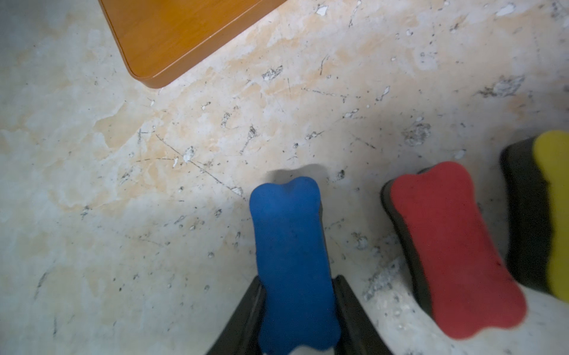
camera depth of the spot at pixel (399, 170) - 115 mm.
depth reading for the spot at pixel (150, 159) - 140 mm.
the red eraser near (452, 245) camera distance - 89 mm.
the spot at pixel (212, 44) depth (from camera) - 138 mm.
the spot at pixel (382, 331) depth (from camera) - 106 mm.
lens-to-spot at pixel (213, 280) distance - 122 mm.
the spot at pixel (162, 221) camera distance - 132 mm.
